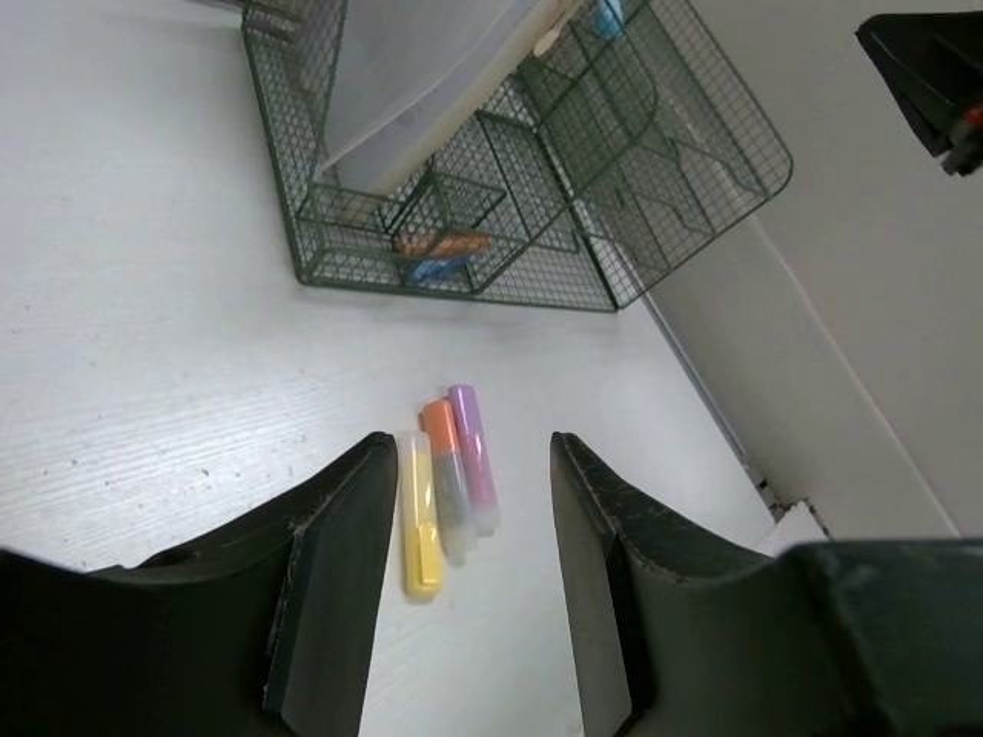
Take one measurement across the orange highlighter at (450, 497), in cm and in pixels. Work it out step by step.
True size: about 11.7 cm
Opposite edges: (433, 403), (462, 556)
Size in pixels = sqrt((462 - 433)^2 + (556 - 403)^2) = 156 px
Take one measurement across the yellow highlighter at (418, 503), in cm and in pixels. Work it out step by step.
True size: about 12.0 cm
Opposite edges: (414, 431), (425, 597)
Size in pixels = sqrt((425 - 414)^2 + (597 - 431)^2) = 166 px
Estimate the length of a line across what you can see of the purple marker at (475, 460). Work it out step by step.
True size: about 11.8 cm
Opposite edges: (460, 386), (490, 533)
Size in pixels = sqrt((490 - 460)^2 + (533 - 386)^2) = 150 px
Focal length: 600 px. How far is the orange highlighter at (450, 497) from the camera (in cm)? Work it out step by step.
Depth = focal length * true size / size in pixels = 600 * 11.7 / 156 = 45.0 cm
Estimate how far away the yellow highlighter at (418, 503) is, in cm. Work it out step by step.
Depth = focal length * true size / size in pixels = 600 * 12.0 / 166 = 43.4 cm
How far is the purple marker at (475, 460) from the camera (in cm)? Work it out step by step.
Depth = focal length * true size / size in pixels = 600 * 11.8 / 150 = 47.2 cm
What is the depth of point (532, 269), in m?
0.662
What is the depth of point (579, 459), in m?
0.118
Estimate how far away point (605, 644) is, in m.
0.077
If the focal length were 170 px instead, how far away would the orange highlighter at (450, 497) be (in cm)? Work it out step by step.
Depth = focal length * true size / size in pixels = 170 * 11.7 / 156 = 12.7 cm
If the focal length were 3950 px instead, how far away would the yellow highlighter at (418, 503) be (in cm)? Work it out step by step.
Depth = focal length * true size / size in pixels = 3950 * 12.0 / 166 = 285.5 cm
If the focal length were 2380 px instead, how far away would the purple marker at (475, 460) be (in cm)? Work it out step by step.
Depth = focal length * true size / size in pixels = 2380 * 11.8 / 150 = 187.2 cm
